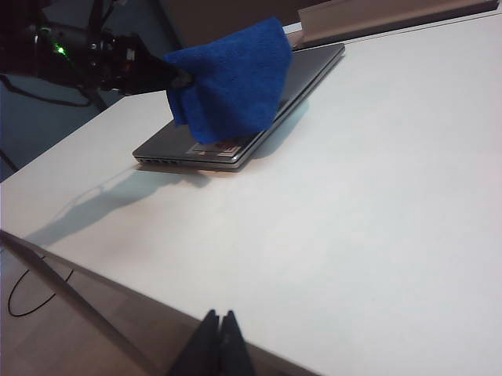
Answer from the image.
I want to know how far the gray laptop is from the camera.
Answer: 0.53 metres
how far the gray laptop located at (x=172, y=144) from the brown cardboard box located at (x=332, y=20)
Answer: 0.46 metres
